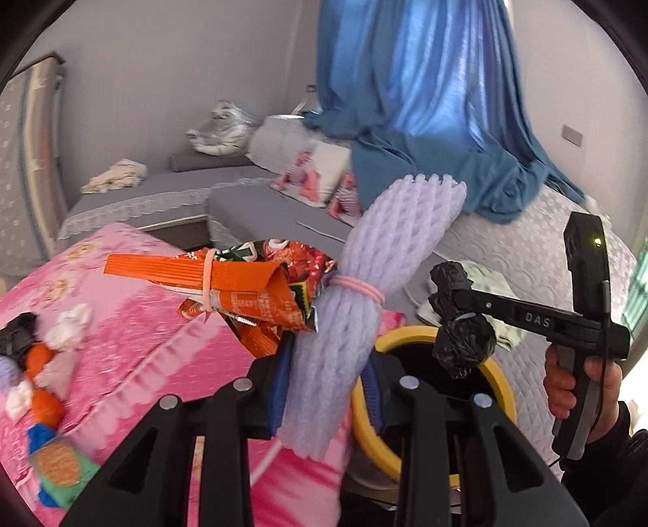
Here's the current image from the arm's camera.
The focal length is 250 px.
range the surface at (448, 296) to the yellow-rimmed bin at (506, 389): 24.7 cm
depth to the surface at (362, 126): 113.8 cm
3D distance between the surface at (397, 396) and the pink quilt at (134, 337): 32.6 cm
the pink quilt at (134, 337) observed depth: 24.8 cm
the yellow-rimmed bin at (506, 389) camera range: 29.1 cm
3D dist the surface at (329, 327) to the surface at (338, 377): 2.0 cm
